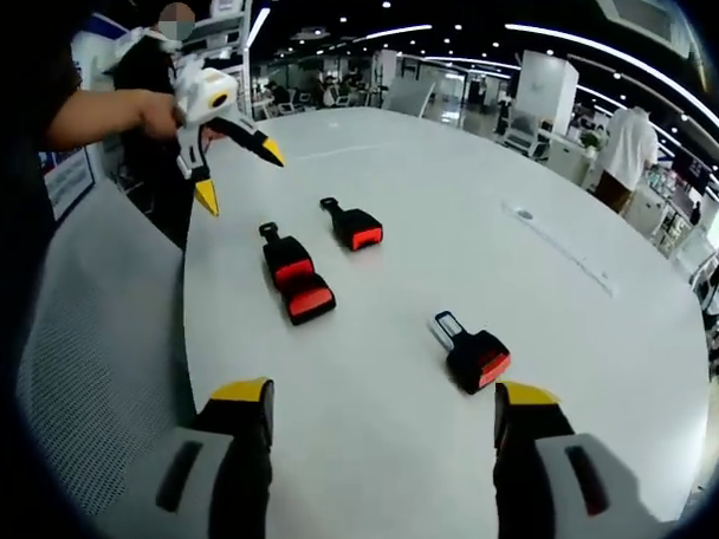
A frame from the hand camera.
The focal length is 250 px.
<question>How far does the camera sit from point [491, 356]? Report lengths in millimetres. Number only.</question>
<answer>188</answer>
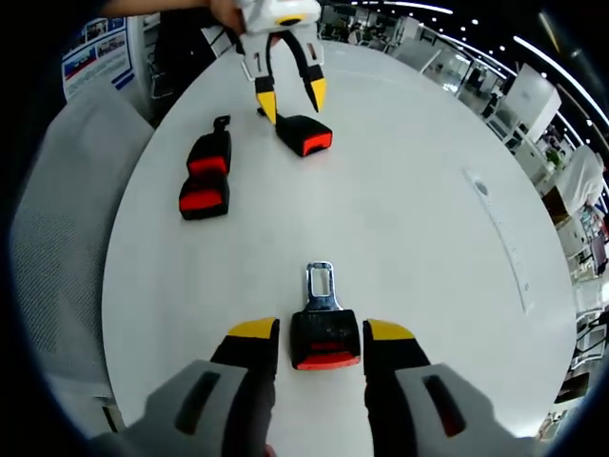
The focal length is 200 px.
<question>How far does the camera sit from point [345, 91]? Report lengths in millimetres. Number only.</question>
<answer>381</answer>
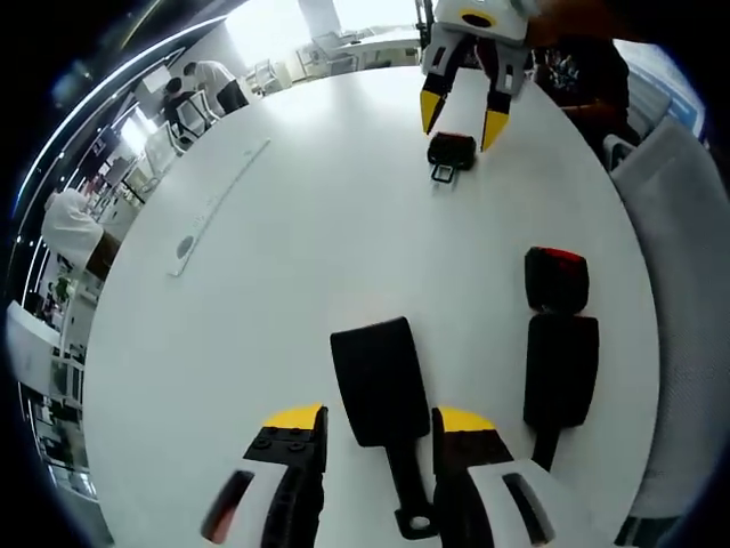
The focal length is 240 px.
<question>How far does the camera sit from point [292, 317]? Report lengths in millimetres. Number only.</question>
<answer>186</answer>
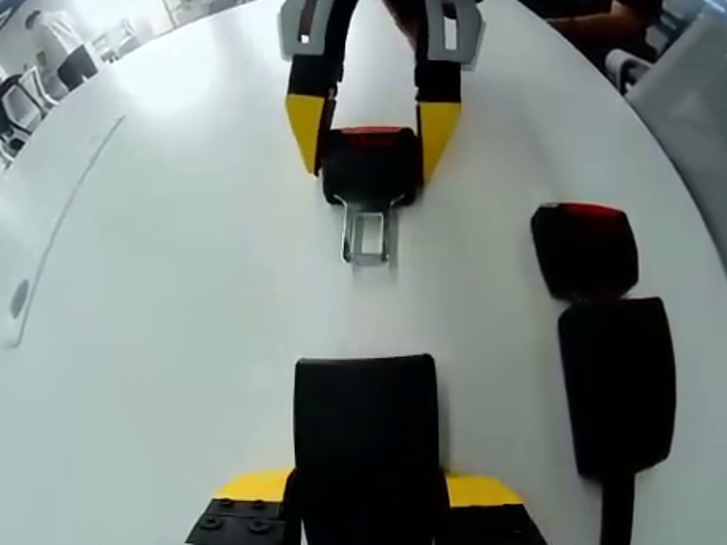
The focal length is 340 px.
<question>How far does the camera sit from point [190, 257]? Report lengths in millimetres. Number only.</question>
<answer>176</answer>
